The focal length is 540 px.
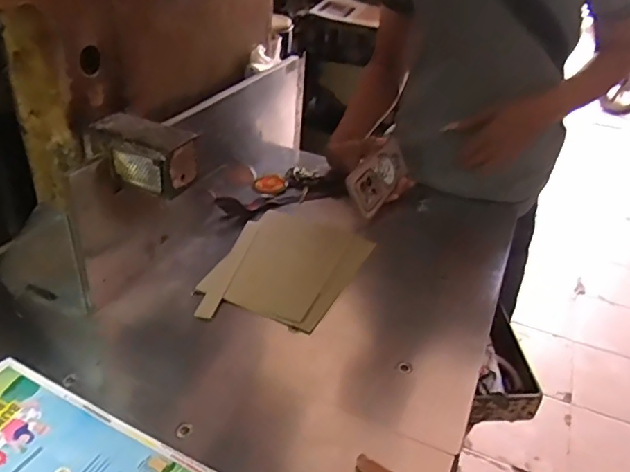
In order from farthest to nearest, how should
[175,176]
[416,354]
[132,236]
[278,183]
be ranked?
[416,354]
[278,183]
[132,236]
[175,176]

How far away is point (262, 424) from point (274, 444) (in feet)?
0.210

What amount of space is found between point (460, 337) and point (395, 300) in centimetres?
15.1

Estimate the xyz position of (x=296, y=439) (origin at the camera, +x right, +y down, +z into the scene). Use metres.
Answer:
(-0.040, 0.443, 1.187)

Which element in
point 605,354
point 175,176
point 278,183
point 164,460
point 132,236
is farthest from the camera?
point 605,354

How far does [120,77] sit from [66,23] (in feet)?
0.303

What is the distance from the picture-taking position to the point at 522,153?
89.1 cm

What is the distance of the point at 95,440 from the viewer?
19.62 inches

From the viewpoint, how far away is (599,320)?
1.754 metres

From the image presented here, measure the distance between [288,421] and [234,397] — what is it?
13.0 centimetres

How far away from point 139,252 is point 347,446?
0.730m

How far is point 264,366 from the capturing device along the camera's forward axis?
1136 mm

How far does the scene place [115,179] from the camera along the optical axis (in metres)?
0.599

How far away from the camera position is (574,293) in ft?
6.051

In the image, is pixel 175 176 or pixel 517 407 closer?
pixel 175 176

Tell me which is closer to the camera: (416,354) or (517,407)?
(517,407)

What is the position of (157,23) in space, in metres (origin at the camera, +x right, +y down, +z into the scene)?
(-0.184, -0.249, 0.651)

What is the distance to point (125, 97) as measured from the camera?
632 mm

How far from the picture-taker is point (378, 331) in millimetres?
1086

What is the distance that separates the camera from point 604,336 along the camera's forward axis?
1694mm

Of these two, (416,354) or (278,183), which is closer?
(278,183)

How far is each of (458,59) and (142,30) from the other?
543mm

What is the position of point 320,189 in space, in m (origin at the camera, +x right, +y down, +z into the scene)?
(0.010, -0.076, 0.898)
